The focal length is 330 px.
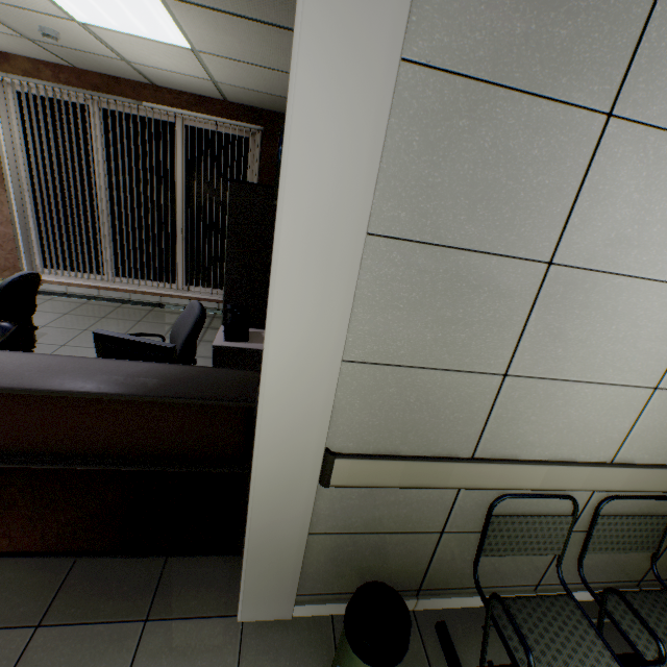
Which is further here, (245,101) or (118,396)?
(245,101)

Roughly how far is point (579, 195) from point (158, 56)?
14.4 ft

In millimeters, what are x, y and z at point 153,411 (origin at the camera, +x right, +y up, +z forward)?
(-908, -392, 1685)

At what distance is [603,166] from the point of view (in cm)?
115

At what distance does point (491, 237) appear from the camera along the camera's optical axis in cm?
120

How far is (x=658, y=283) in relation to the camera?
1367 mm

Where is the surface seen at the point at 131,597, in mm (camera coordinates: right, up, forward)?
(-1114, -1460, 1843)

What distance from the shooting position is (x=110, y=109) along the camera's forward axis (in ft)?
16.4

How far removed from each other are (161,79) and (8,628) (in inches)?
222

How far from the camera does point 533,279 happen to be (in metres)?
1.28

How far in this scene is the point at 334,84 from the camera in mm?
933

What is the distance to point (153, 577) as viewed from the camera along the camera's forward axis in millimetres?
1949

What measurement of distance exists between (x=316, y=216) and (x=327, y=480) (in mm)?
1110

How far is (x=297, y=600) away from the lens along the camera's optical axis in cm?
187

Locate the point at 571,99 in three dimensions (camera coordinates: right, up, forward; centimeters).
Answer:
(75, 74, 106)

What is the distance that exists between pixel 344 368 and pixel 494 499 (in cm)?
112

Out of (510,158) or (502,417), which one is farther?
(502,417)

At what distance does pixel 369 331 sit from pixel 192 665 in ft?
6.10

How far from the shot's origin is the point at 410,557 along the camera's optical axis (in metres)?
1.85

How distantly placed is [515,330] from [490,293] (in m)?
0.22

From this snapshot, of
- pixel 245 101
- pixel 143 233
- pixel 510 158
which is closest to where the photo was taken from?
pixel 510 158

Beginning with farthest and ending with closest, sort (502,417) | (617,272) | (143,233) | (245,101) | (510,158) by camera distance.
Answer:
(143,233)
(245,101)
(502,417)
(617,272)
(510,158)
